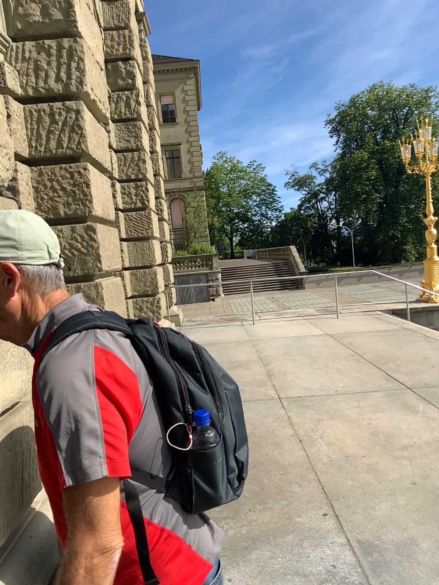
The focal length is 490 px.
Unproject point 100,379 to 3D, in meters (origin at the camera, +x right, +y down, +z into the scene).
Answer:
(-0.21, 0.16, 0.86)

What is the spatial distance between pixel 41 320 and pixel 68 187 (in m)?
3.46

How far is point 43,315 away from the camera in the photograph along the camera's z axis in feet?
3.26

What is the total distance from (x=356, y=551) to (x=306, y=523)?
0.35 m

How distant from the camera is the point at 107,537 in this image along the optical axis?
2.69 feet

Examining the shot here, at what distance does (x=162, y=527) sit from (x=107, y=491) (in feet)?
0.54

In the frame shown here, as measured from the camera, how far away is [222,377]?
1.02 meters

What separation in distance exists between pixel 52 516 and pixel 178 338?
41cm

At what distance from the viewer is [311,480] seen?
329 cm

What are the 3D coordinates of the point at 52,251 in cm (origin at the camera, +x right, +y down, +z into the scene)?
(-33, -7, 98)

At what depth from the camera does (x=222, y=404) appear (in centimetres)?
99

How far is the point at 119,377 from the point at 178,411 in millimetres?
157

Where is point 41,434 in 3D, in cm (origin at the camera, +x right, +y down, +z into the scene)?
(-35, 29, 96)

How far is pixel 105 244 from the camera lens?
428 centimetres

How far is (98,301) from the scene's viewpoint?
419cm

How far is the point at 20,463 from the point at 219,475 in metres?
1.47

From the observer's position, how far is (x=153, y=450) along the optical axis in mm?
941

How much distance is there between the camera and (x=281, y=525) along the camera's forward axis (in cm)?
281
